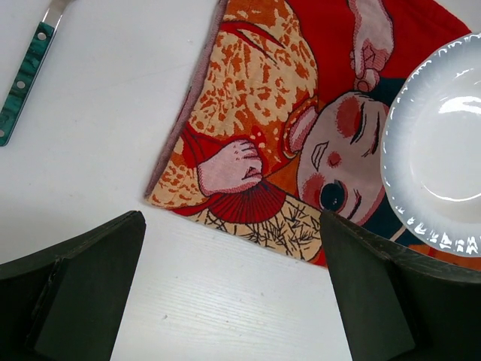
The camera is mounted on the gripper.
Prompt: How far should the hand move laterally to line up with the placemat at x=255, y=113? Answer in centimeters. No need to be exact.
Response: 2 cm to the right

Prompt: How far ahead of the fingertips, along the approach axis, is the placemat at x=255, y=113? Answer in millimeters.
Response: About 176 mm

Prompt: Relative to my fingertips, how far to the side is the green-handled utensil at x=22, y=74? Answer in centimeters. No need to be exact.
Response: 19 cm to the left

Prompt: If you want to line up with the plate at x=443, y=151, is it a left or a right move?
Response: Right

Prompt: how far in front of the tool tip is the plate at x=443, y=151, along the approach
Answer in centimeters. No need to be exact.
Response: About 13 cm

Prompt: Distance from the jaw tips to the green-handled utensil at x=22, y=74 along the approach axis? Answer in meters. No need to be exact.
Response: About 0.15 m

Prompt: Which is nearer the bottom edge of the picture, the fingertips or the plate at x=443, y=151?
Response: The fingertips

